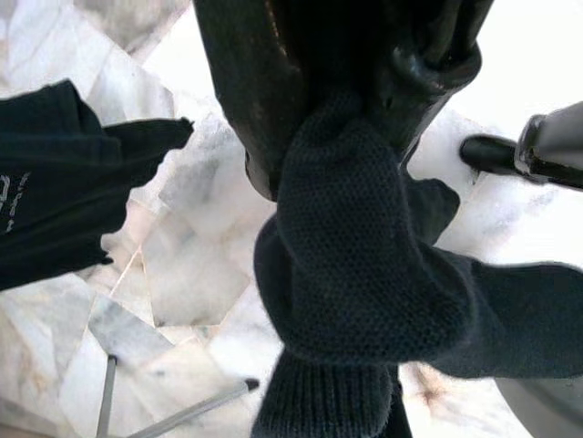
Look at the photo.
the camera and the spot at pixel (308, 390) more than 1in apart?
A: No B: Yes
B
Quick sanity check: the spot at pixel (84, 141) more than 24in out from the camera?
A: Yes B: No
B
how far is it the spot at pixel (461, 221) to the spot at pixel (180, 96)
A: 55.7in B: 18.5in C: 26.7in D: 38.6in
C
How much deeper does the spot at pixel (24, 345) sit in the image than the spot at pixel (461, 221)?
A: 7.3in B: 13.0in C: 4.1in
B
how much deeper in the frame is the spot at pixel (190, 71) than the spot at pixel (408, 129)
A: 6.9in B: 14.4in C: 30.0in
C
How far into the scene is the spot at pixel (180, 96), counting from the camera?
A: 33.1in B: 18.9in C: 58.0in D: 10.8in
A
